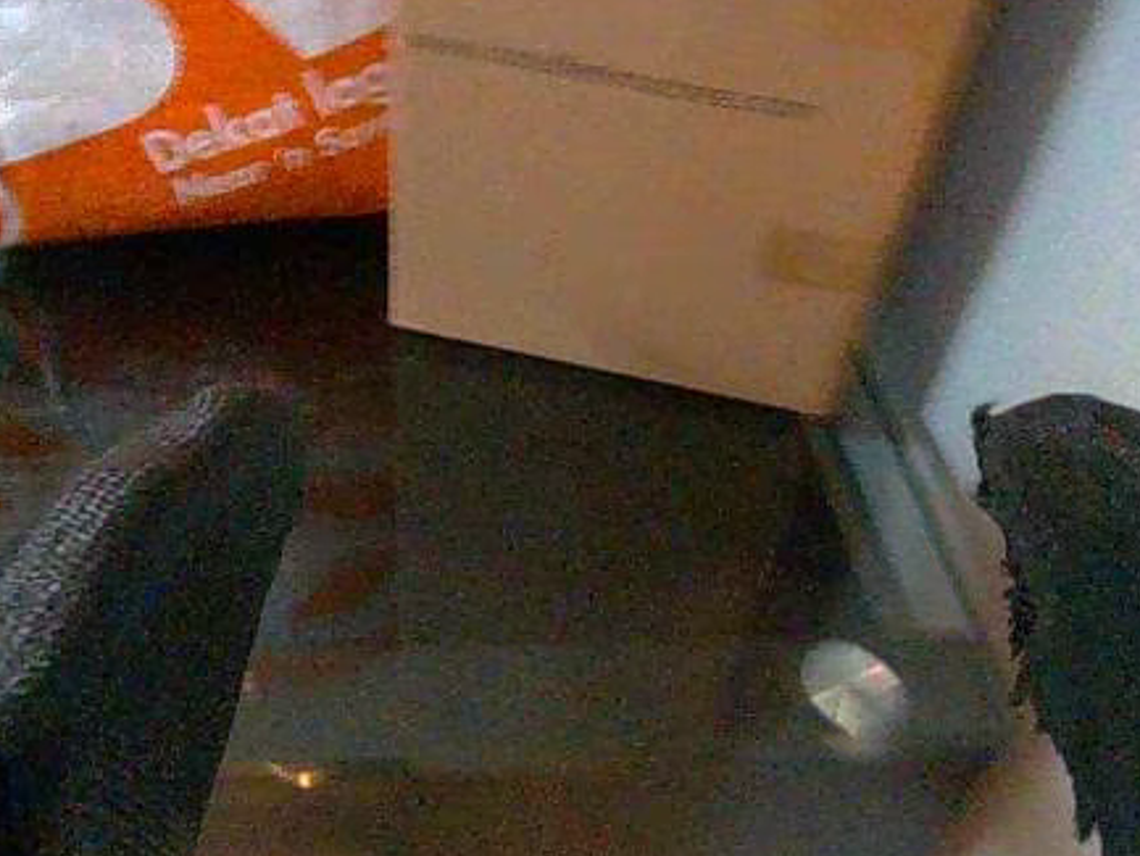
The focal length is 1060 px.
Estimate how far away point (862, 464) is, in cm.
38.5
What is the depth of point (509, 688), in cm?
30.5
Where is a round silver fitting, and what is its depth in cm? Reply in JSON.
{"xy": [851, 688], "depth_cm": 31.5}
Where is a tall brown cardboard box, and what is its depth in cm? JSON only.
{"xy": [712, 1], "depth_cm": 31.3}
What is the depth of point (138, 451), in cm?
7.7
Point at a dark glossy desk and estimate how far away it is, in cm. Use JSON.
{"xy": [512, 575], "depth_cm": 33.5}
